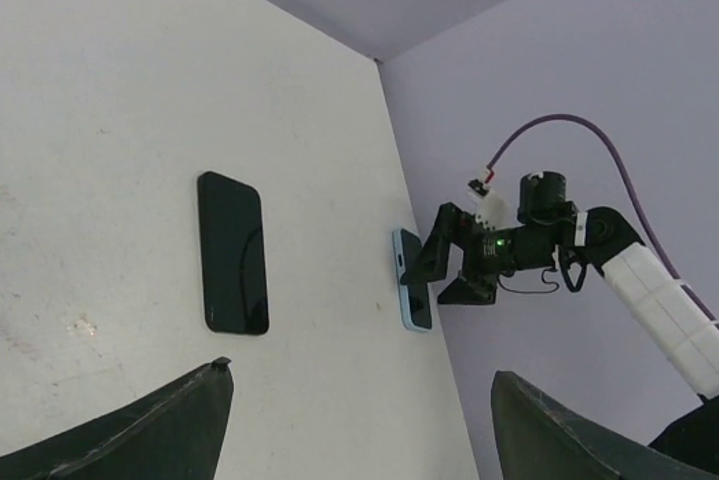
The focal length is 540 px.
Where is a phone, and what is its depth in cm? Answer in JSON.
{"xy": [231, 222], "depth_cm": 49.5}
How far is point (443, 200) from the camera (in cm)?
88.6
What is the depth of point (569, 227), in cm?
62.0
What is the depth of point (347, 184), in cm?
70.3
